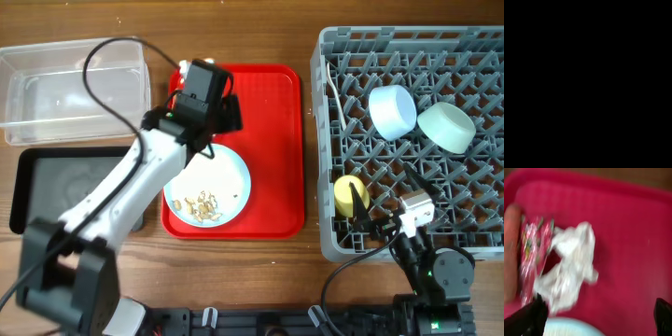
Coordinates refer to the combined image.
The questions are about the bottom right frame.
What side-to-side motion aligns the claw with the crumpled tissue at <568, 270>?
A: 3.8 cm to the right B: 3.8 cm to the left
B: 3.8 cm to the left
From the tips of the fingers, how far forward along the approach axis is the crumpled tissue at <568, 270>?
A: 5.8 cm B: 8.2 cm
B: 8.2 cm
